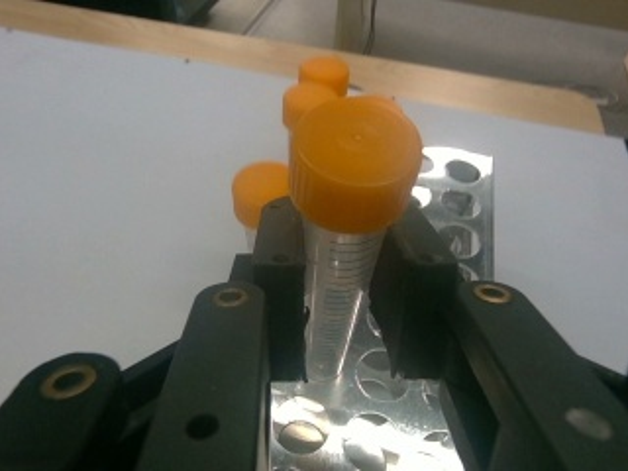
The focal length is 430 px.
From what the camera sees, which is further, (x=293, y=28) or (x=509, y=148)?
(x=293, y=28)

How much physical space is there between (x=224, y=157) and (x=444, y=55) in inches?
68.37

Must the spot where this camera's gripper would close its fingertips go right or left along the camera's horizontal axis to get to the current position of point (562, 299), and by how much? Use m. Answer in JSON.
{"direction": "right", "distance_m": 0.146}

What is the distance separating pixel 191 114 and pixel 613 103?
1.825m

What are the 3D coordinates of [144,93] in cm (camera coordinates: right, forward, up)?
(-15.1, 37.5, 12.7)

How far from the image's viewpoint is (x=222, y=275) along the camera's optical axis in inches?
10.24

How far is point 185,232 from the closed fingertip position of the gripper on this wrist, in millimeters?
190

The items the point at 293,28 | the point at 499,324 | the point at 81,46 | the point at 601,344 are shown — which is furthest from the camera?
the point at 293,28

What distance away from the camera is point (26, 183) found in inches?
11.79

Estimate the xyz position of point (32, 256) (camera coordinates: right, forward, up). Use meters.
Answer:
(-0.176, 0.261, -0.013)

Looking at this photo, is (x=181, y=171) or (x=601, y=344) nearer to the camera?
(x=601, y=344)

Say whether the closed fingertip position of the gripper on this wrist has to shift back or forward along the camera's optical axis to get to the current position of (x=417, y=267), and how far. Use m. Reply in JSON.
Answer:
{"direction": "back", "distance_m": 0.039}

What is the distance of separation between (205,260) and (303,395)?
0.480 feet

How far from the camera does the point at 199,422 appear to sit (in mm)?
49

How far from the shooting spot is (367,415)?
0.141m

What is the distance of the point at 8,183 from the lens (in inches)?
11.76

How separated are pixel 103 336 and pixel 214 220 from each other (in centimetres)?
9.9

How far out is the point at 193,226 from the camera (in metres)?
0.283

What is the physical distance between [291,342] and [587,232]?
0.295 m

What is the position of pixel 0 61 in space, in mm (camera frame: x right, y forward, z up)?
(-298, 396, 165)

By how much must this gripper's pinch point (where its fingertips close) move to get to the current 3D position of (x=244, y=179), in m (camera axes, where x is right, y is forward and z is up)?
(-0.028, 0.016, 0.023)

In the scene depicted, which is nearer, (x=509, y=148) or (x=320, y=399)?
(x=320, y=399)

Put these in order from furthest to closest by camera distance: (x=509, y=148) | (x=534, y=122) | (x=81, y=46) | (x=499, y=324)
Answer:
(x=81, y=46), (x=534, y=122), (x=509, y=148), (x=499, y=324)

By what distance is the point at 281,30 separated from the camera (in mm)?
1872

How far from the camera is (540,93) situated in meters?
0.440

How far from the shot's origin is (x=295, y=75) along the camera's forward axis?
1.452 ft

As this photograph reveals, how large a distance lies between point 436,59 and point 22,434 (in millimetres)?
1952
